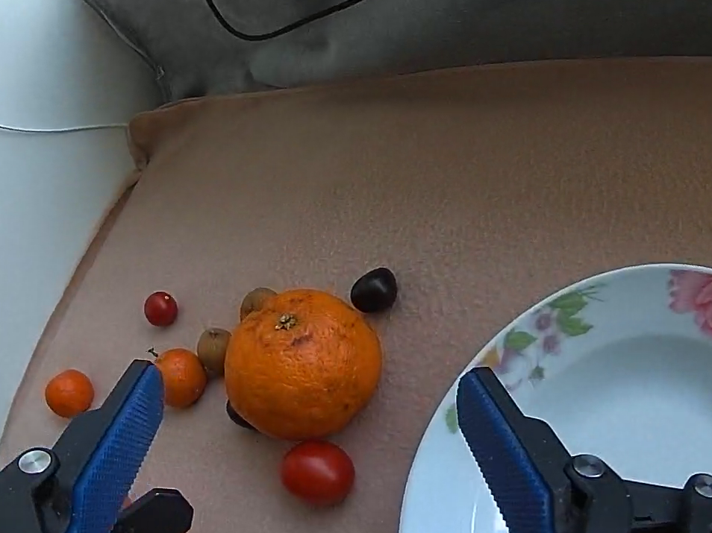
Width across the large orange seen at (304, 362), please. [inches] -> 3.0 in
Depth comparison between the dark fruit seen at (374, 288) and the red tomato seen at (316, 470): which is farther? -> the dark fruit
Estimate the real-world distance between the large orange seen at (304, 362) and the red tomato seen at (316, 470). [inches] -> 2.1 in
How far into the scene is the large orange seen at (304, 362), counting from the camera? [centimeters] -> 20.3 cm
